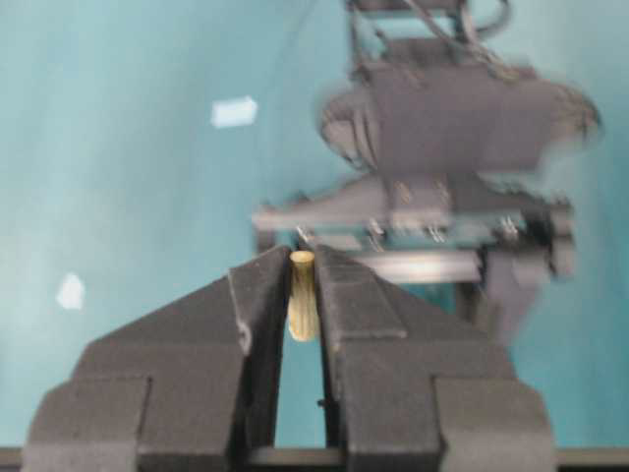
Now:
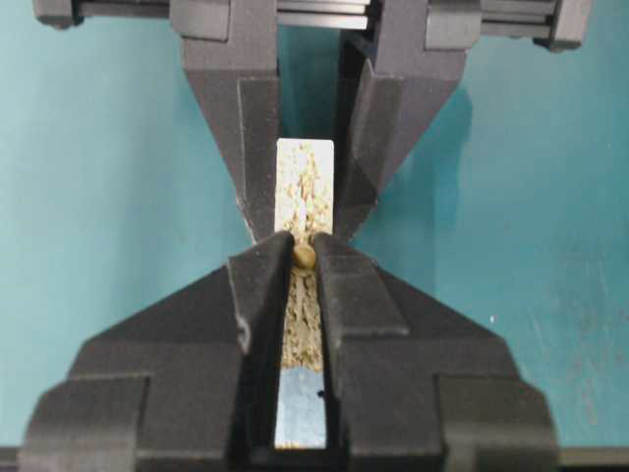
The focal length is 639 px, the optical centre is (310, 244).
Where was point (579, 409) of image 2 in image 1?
out of view
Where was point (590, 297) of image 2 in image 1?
out of view
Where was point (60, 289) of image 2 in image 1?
out of view
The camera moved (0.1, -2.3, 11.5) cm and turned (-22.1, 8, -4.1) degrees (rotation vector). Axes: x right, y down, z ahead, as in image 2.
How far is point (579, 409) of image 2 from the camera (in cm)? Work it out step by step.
Same point in image 1: out of view, so can't triangulate
Estimated depth ~ 22.6 cm
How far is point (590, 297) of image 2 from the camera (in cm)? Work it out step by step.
Same point in image 1: out of view, so can't triangulate
Estimated depth ~ 22.8 cm
